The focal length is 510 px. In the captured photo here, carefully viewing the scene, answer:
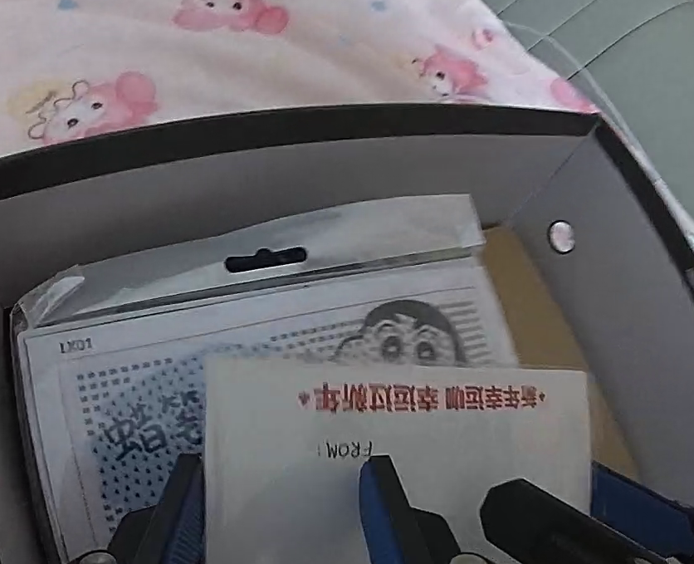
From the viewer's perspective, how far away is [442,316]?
0.592ft

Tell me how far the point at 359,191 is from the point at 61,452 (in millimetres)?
144

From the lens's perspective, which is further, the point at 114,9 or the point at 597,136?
the point at 114,9

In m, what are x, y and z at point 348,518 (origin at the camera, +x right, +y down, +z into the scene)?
(0.001, 0.059, 0.119)

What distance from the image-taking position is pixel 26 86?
255 mm

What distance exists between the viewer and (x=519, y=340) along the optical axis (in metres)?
0.266

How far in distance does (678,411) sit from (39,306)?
0.983ft

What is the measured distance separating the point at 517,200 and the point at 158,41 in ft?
0.831

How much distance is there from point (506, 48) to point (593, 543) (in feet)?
1.468

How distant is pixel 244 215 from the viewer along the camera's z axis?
7.04 inches

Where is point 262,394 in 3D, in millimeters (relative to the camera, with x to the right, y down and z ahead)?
(-20, 27, 121)

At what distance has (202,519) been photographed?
0.103 metres

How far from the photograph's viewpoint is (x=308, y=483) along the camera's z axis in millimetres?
117

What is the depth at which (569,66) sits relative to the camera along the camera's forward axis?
43.2 centimetres

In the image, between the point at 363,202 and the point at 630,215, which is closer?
the point at 363,202

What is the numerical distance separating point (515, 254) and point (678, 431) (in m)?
0.144

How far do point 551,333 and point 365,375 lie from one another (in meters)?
0.185

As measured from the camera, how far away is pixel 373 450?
127 mm

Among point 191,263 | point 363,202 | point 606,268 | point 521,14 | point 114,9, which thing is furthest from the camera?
point 521,14

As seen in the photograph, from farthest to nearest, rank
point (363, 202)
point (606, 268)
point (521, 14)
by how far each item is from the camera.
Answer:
point (521, 14), point (606, 268), point (363, 202)

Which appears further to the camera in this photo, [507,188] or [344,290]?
[507,188]

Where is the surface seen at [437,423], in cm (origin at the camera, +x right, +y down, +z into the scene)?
(2.6, 3.9, 13.8)

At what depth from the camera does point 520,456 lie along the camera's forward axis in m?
0.149
